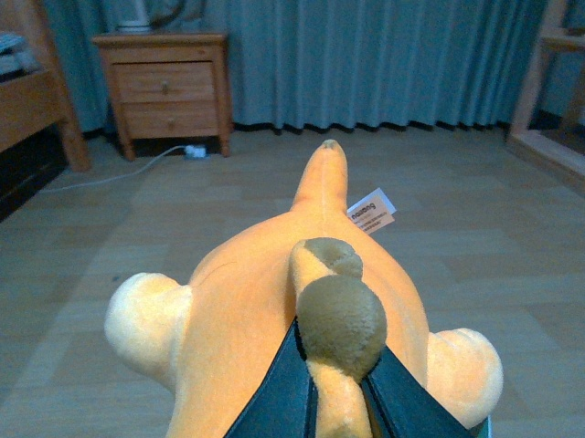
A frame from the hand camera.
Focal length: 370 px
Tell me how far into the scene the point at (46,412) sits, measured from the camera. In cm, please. Depth: 63.8 cm.
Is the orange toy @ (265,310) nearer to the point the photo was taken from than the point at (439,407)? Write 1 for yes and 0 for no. 0
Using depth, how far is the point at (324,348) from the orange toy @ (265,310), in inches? That's roughly 1.2 in.
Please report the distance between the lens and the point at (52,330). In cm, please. Its depth is about 78.9 cm.
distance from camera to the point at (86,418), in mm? It's 628 mm away.
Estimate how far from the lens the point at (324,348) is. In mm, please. That's 72 mm.
